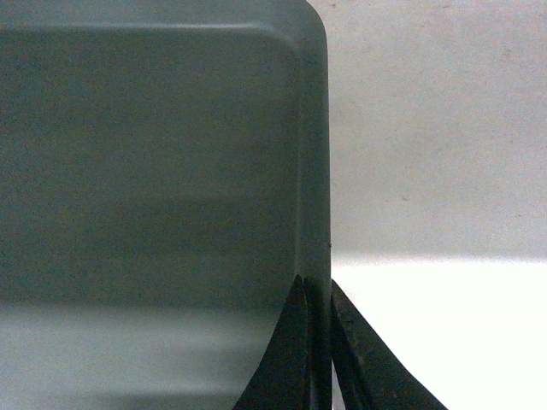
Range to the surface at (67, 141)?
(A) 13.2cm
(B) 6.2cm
A

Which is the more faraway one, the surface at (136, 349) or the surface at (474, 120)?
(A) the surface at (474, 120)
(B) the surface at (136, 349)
A

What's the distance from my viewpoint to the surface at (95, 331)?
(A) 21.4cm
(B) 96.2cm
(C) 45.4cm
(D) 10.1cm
D

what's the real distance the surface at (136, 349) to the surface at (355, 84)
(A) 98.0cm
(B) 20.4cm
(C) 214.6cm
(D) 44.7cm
B

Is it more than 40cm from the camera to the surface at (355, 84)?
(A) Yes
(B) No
B

